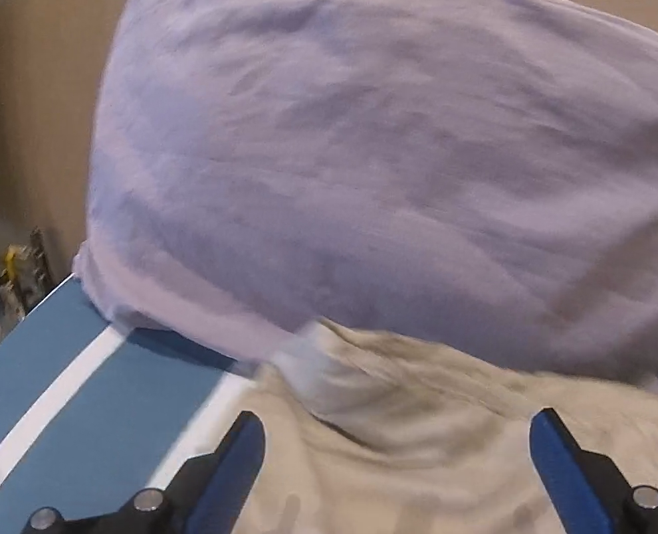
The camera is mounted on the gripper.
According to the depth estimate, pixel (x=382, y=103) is 23.1 cm from the camera.
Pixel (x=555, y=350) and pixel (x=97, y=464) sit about 32.4 cm from each other.
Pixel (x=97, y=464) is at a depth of 22.2 cm.
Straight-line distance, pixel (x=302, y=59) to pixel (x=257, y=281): 15.4 cm.
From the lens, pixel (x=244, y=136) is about 26.1 cm away.
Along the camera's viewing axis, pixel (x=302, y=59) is 24.2 cm out.
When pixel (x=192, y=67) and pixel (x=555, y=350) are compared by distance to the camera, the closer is pixel (x=555, y=350).
